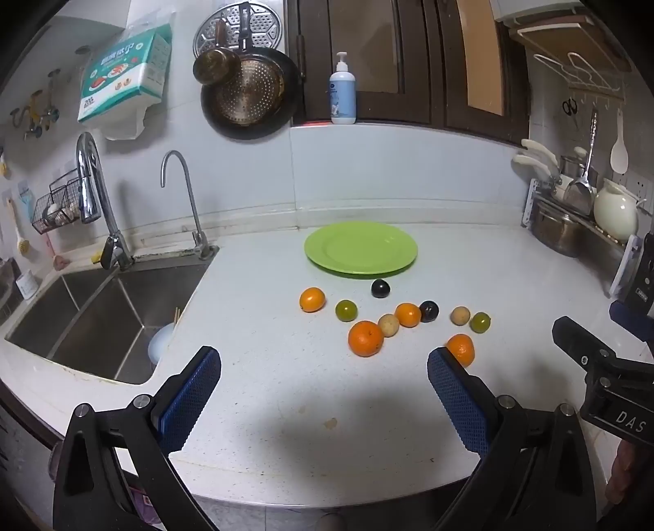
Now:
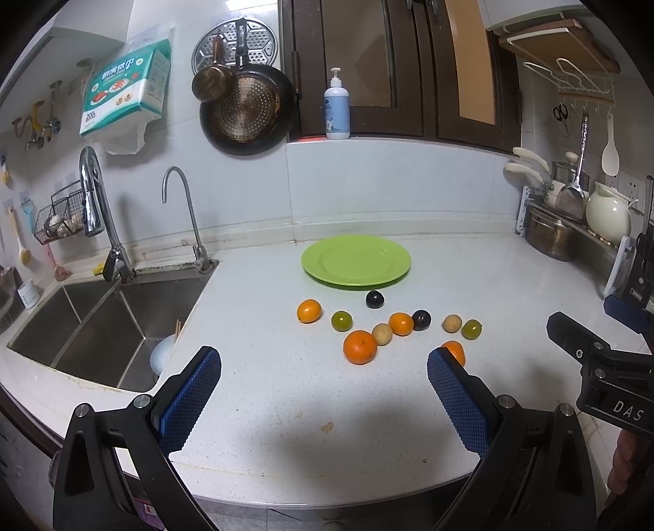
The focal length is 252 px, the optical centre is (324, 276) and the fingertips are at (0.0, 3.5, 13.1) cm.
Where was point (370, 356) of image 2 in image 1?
[376, 348]
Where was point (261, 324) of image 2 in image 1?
[262, 313]
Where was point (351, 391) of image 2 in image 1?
[356, 385]
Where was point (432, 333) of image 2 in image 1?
[440, 325]
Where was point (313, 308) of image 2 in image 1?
[317, 296]
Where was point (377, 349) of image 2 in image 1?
[383, 341]
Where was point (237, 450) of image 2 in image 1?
[235, 447]
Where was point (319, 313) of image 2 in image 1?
[322, 302]
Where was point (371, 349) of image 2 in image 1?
[377, 341]
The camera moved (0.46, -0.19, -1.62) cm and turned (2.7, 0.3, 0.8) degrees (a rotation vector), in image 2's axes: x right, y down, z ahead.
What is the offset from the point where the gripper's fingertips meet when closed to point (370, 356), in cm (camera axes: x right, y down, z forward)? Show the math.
Same point in image 1: (376, 348)
Lens distortion: small
Without the rotation = (376, 348) rotated by (-2.7, -0.3, -0.8) degrees = (376, 360)
Parallax in x = 376 - 370 = 6 px, too small to triangulate
Depth by eye ~ 28.0 cm
Right of the camera ~ 5.4 cm
Down from the camera ~ 9.3 cm
From the fingertips = (right, down, depth) - fingertips = (5.4, 9.3, 28.0) - (0.0, 3.5, 13.1) = (5.4, 5.8, 14.9) cm
Between the fingers? no
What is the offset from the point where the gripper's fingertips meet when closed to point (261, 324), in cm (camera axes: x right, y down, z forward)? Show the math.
Same point in image 1: (262, 313)
Lens distortion: small
Without the rotation = (262, 313) rotated by (-2.7, -0.3, -0.8) degrees = (261, 326)
Parallax in y = 326 - 324 = 2 px, too small to triangulate
Depth by eye ~ 36.5 cm
Right of the camera ~ -9.4 cm
Down from the camera ~ 7.2 cm
From the fingertips = (right, down, depth) - fingertips = (-9.4, 7.2, 36.5) - (0.0, 3.5, 13.1) = (-9.4, 3.7, 23.4) cm
Between the fingers? no
